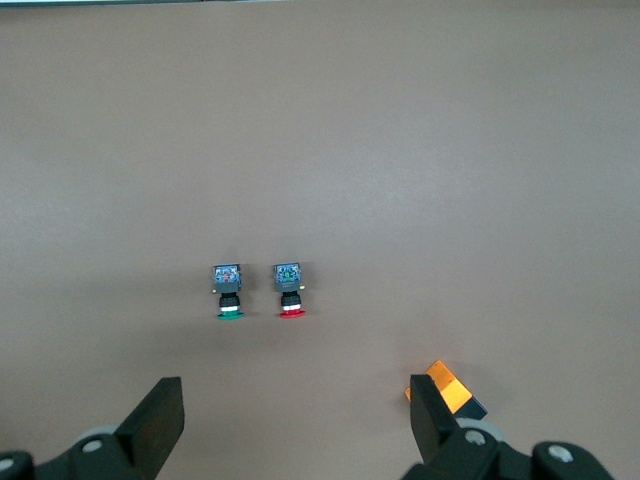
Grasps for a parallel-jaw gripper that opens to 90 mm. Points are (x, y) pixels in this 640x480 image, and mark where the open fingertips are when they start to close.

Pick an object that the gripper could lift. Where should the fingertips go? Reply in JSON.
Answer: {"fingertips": [[272, 291], [310, 285]]}

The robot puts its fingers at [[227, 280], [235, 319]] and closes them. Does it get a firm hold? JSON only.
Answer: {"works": false, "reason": "finger_hits_object"}

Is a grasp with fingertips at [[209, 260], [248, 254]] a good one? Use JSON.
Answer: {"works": false, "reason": "slips"}

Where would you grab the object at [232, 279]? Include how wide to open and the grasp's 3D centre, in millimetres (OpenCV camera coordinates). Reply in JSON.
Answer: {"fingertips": [[210, 291], [249, 289]], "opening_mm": 58, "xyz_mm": [-135, 72, 568]}

